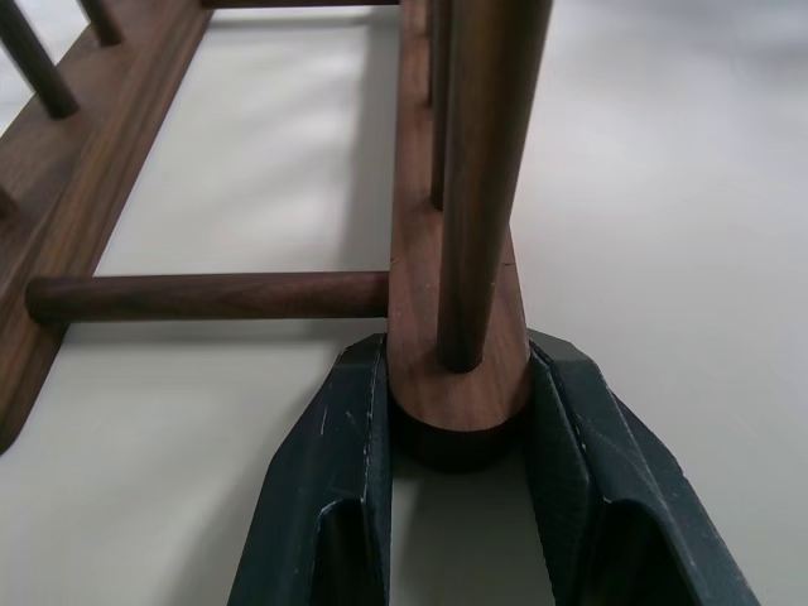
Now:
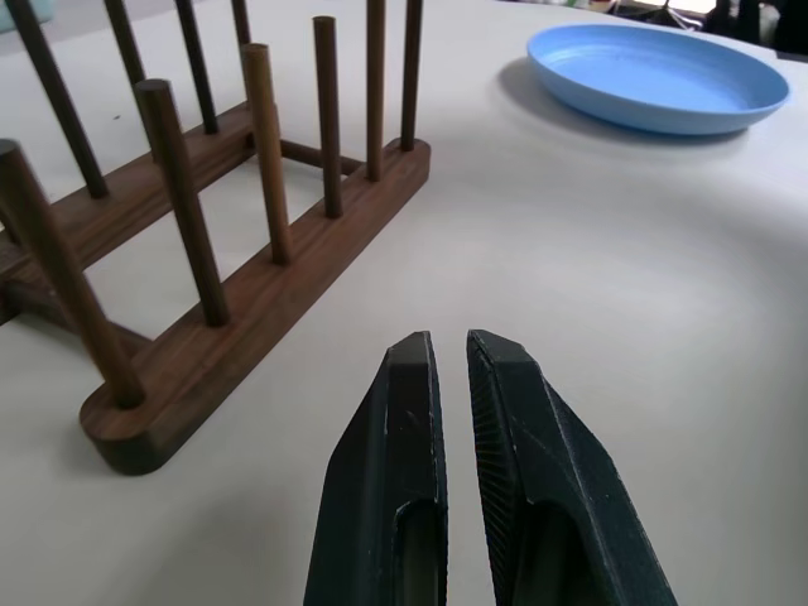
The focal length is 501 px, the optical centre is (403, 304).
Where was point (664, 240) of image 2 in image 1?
out of view
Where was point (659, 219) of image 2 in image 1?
out of view
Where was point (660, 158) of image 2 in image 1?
out of view
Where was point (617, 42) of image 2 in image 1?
out of view
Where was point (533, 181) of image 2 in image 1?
out of view
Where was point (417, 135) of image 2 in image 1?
out of view
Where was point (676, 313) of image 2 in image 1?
out of view
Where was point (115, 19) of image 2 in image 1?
out of view
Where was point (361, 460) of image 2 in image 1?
on the gripper
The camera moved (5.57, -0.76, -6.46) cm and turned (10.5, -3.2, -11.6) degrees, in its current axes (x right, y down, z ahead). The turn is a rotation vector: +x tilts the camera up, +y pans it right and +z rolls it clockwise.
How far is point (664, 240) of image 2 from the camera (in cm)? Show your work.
Same point in image 1: out of view, so can't triangulate
Depth by eye ≈ 25.8 cm
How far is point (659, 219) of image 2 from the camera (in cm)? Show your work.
Same point in image 1: out of view, so can't triangulate
Depth by eye ≈ 27.3 cm
